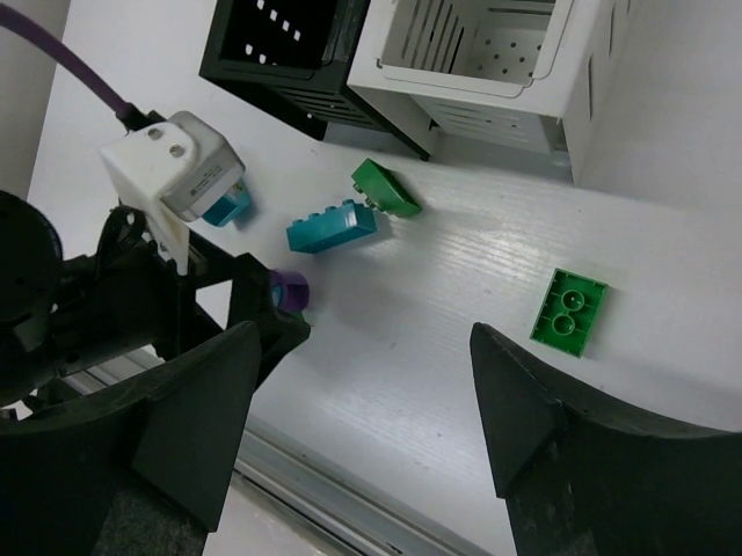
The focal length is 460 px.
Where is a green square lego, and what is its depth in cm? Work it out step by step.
Pixel: (573, 300)
Edges: (554, 348), (582, 277)
Size in pixels = √((582 − 554)² + (348 − 277)²) = 76 px
True size ≈ 4.7 cm
Distance from the camera = focal length × true size ÷ size in pixels = 460 × 4.7 ÷ 76 = 28.4 cm
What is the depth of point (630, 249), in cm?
28.2
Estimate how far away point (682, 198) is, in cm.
27.1
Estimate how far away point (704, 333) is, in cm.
26.3
